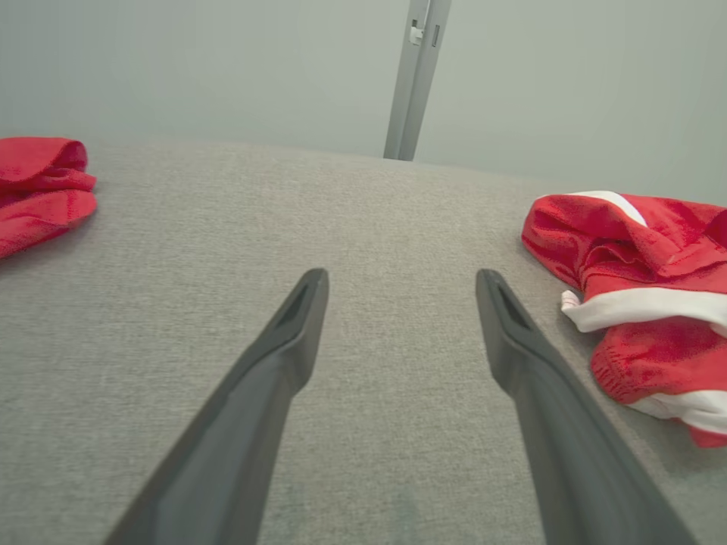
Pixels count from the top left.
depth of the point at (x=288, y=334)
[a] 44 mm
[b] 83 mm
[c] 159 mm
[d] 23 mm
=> [b] 83 mm
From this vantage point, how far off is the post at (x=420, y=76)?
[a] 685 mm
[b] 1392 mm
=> [a] 685 mm
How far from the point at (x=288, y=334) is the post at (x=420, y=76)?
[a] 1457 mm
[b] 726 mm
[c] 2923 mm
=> [b] 726 mm
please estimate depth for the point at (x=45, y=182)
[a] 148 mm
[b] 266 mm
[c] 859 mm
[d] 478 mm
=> [b] 266 mm
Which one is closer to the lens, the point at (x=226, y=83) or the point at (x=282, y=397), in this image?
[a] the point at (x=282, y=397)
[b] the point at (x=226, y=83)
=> [a] the point at (x=282, y=397)
